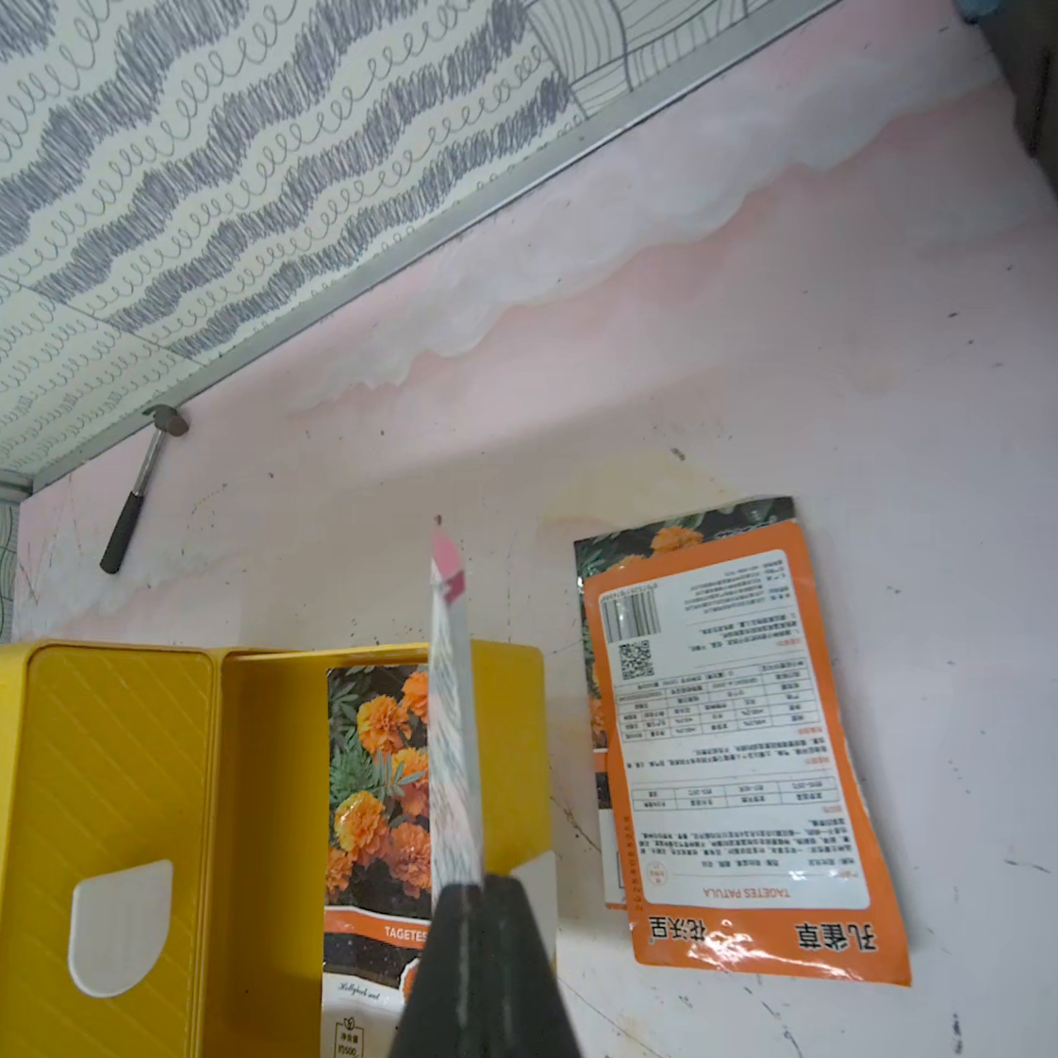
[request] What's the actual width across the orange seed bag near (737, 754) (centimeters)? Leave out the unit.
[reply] 10.8
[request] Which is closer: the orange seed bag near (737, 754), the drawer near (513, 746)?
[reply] drawer
